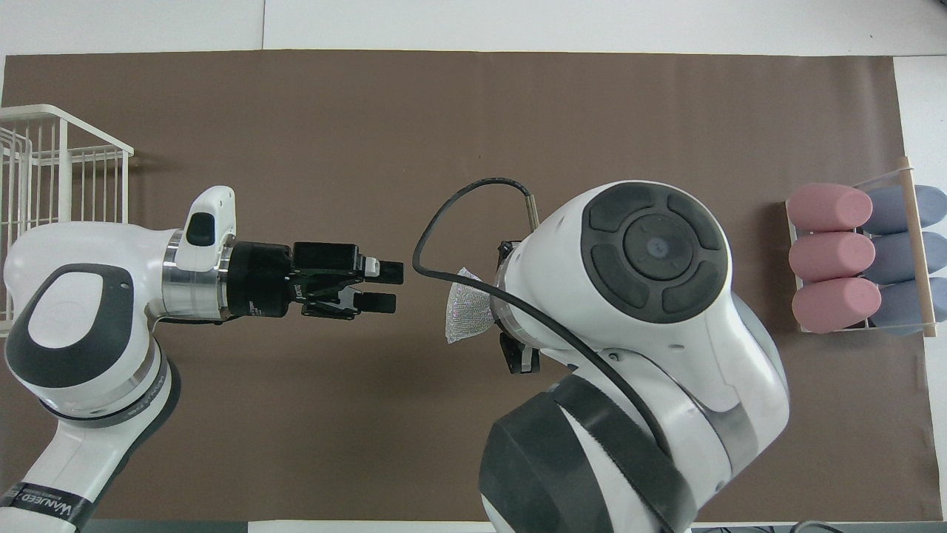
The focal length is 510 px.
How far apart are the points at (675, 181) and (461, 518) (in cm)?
66.6
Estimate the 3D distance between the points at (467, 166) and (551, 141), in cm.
15.4
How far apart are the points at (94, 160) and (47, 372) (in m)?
0.652
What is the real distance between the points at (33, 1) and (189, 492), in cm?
91.8
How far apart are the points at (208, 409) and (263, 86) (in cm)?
55.4
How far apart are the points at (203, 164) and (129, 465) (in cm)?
50.6
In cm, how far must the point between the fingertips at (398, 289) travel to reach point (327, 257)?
10.0
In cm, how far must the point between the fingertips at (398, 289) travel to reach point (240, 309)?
15.4
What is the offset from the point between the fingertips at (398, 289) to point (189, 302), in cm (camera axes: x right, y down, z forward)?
-18.2, 0.8, -7.3
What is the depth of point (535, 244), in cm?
28.2
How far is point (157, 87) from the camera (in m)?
0.893
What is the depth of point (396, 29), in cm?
90.6
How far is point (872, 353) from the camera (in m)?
0.845
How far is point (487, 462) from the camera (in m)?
0.270
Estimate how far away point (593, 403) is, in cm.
26.1
